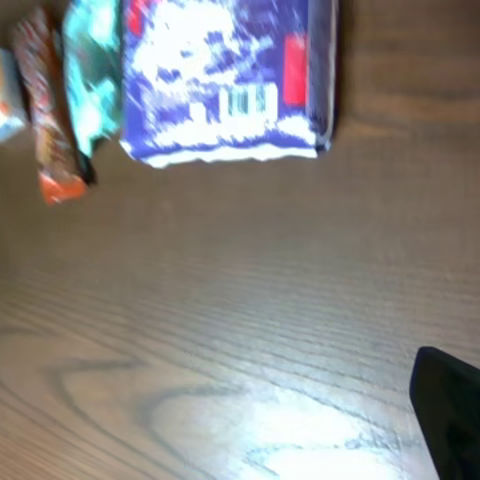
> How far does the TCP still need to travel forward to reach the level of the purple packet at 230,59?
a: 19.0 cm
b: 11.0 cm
a: 19.0 cm
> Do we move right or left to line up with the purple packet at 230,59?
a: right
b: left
a: right
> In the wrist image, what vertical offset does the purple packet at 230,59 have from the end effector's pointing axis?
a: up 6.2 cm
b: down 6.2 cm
a: up 6.2 cm
